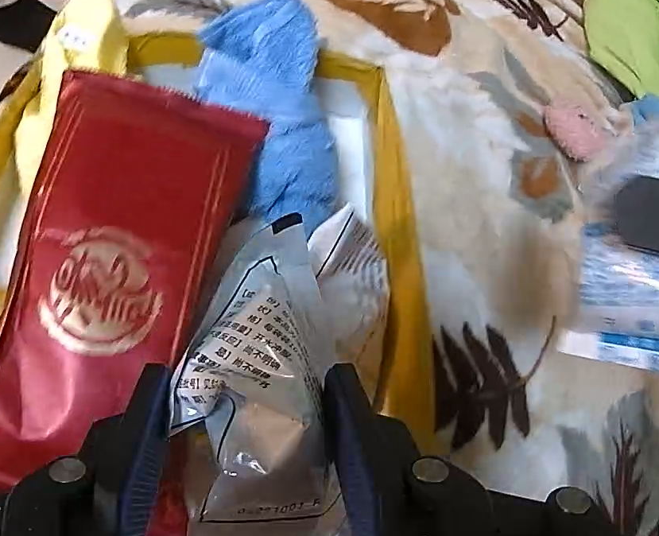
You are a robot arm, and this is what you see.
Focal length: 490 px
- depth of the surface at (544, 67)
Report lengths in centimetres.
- Roughly 35.5 cm.
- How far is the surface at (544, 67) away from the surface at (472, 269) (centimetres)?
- Roughly 22.3 cm.
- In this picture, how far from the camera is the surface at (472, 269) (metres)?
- Roughly 0.246 m.
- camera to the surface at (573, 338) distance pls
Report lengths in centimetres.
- Roughly 13.5 cm.
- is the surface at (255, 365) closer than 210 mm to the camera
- Yep.
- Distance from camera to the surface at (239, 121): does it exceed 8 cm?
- Yep.
